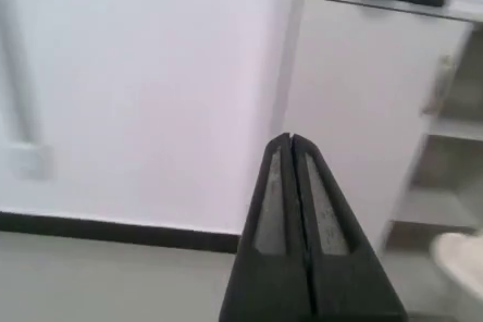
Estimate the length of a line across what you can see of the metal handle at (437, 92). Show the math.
Physical size ≈ 9.3 cm
Endpoints: (431, 113), (450, 56)
Size in the image = sqrt((450 - 431)^2 + (113 - 56)^2) = 60 px
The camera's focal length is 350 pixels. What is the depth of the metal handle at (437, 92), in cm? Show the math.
Distance from the camera = focal length * physical size / size in the image = 350 * 9.3 / 60 = 54.3 cm
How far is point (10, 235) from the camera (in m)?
1.058
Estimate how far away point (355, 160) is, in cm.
63.0
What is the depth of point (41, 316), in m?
0.881
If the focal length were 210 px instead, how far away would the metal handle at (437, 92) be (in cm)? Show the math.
Distance from the camera = focal length * physical size / size in the image = 210 * 9.3 / 60 = 32.6 cm
